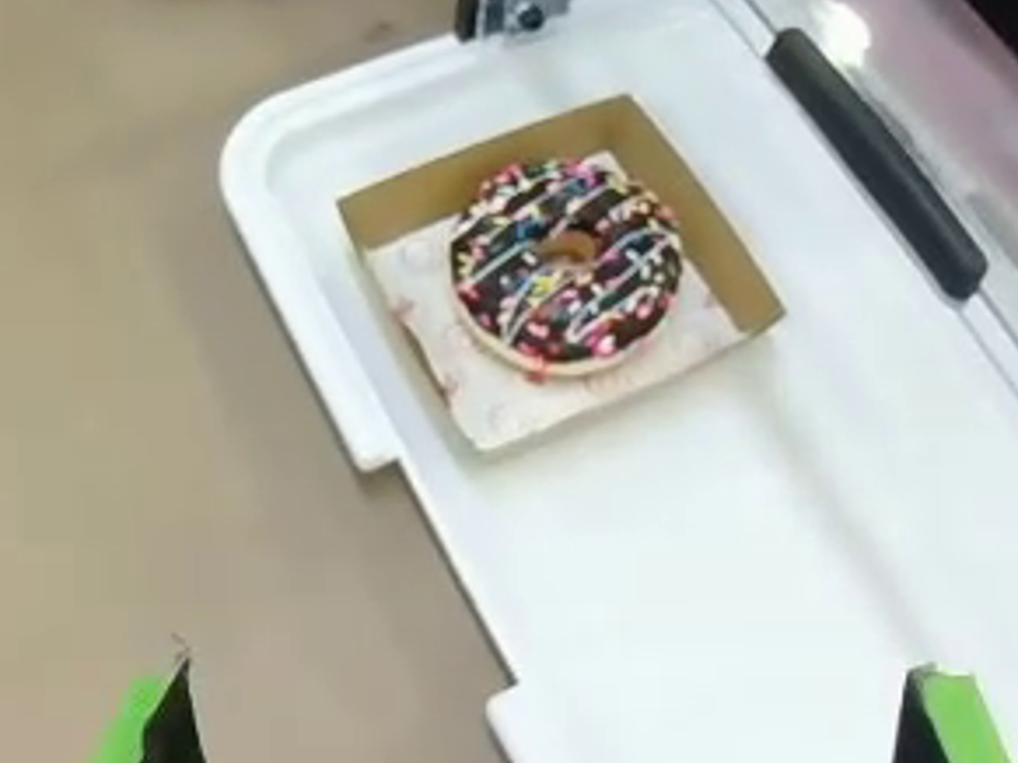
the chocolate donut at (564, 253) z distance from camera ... 50cm
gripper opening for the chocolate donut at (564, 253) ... 9cm
